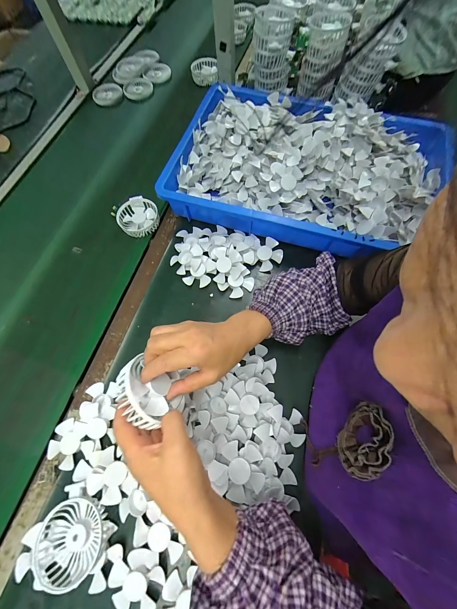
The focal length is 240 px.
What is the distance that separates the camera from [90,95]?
74.1 centimetres

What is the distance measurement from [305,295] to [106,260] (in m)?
0.455

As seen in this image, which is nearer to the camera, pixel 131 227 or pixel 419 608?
pixel 419 608

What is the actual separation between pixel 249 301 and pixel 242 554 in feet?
1.146

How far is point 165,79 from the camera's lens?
773mm

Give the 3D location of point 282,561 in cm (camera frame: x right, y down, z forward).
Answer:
(4.8, 23.1, 21.2)

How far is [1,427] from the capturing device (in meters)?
0.425

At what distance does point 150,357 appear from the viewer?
0.933ft

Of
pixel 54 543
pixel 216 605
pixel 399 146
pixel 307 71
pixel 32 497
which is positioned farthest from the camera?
pixel 307 71

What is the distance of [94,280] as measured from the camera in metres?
0.551

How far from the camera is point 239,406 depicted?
389mm

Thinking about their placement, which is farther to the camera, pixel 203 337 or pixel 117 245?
pixel 117 245

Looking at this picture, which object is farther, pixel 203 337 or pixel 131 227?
pixel 131 227

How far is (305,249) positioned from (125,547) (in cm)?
59.0

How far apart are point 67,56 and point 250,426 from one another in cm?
111.5

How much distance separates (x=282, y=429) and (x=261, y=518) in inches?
4.87

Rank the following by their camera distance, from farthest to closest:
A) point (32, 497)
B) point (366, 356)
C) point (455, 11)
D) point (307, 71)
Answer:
1. point (455, 11)
2. point (307, 71)
3. point (32, 497)
4. point (366, 356)

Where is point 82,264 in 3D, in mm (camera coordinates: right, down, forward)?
(-335, -91, 541)

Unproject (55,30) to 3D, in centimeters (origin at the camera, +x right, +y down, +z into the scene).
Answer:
(-47.5, -75.2, 64.7)

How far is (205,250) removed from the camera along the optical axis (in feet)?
1.675

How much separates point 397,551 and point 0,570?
1.722ft

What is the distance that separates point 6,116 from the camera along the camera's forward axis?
0.737 meters

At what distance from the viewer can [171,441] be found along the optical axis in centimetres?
23.6
